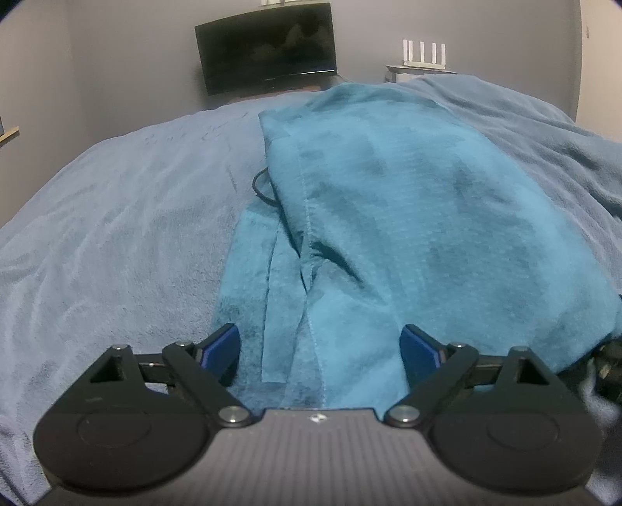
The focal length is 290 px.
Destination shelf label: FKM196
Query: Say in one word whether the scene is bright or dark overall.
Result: Bright
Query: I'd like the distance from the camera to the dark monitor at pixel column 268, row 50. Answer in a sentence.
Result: From the lens, the dark monitor at pixel column 268, row 50 is about 126.6 cm away.
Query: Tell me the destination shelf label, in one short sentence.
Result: The destination shelf label is FKM196.
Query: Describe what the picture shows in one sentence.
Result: A gripper with black and blue fingers faces a crumpled teal cloth item lying on a grayish-blue blanket, with a dark screen and a white device with upright antennas in the background.
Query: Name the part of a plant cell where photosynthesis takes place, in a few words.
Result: The chloroplast
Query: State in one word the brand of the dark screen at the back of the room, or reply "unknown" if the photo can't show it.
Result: Unknown
